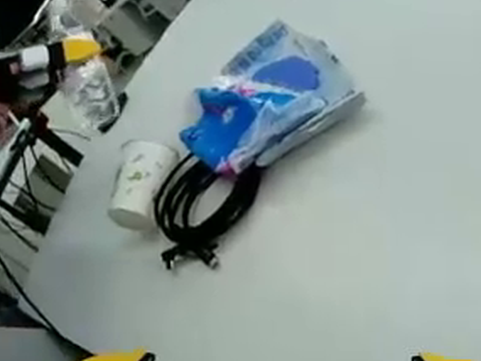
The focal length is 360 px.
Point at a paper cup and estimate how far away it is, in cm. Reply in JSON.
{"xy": [140, 183], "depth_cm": 33.2}
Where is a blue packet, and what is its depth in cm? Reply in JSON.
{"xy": [269, 103], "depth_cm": 26.6}
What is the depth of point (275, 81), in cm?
36.5
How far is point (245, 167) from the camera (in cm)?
29.7
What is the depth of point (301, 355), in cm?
19.8
